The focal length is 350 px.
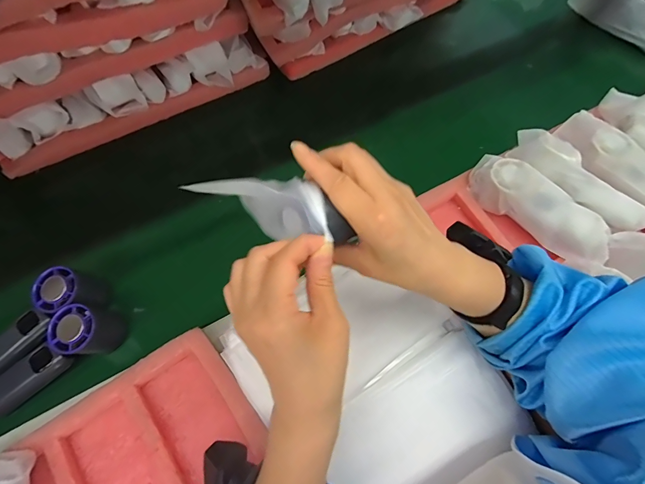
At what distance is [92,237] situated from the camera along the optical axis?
68.8cm

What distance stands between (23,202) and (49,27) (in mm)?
326

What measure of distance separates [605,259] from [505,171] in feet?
0.518

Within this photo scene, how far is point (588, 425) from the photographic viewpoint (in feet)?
0.858

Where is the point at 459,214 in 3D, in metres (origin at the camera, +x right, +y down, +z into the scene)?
(0.191, -0.039, 0.492)

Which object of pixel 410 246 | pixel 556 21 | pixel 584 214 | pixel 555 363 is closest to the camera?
pixel 410 246

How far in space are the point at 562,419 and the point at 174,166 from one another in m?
0.722

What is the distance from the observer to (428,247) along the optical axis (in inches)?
10.65

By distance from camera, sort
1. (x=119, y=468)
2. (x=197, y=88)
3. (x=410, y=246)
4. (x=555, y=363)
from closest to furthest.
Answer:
1. (x=410, y=246)
2. (x=555, y=363)
3. (x=119, y=468)
4. (x=197, y=88)

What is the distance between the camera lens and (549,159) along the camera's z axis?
450 millimetres

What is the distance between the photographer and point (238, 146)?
771 millimetres

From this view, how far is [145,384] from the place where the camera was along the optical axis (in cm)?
39.1

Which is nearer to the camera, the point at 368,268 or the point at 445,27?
the point at 368,268

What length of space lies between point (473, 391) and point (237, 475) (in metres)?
0.255

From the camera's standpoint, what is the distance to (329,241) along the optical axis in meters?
0.244

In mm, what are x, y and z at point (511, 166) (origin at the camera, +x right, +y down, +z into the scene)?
(245, -98, 458)

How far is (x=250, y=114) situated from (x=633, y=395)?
72.6 centimetres

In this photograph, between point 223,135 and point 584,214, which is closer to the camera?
point 584,214

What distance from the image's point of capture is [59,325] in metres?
0.387

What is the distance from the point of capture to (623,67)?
69.6 centimetres

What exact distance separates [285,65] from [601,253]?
0.539 metres

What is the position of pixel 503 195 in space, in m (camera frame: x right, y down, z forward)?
(0.232, -0.060, 0.452)

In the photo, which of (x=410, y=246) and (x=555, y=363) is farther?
(x=555, y=363)
